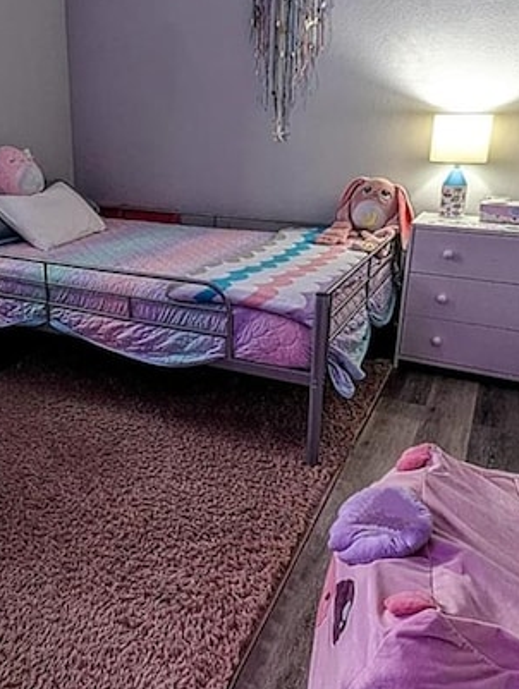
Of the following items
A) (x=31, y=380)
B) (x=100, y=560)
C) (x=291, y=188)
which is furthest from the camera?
(x=291, y=188)

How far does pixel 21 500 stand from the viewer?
6.34ft

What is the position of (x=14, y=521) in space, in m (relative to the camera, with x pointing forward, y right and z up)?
(1.84, -0.76, -0.54)

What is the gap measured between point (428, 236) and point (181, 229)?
1.31m

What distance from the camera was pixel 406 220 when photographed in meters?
3.13

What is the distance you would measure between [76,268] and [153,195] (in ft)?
4.64

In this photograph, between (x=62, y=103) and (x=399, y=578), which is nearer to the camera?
(x=399, y=578)

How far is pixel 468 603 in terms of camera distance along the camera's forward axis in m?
1.13

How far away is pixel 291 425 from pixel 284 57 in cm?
198

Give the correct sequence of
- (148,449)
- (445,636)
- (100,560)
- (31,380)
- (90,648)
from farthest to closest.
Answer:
(31,380) > (148,449) > (100,560) > (90,648) > (445,636)

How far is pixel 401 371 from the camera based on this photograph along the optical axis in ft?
10.2

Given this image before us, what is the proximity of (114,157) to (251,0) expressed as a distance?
1228 mm

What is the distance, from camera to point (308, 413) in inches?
95.1

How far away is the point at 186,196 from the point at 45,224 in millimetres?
984

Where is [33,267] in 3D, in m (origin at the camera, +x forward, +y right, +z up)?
(2.53, -0.99, 0.34)

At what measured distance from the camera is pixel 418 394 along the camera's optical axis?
2.88m

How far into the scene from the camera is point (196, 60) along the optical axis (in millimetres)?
3378

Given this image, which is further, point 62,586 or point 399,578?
point 62,586

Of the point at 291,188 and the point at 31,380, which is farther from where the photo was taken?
the point at 291,188

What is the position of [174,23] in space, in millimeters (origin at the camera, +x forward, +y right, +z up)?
(3358, -499, 1849)

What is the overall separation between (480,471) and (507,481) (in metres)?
0.06

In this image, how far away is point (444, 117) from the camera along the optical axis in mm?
2880

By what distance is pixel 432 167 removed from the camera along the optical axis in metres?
3.18
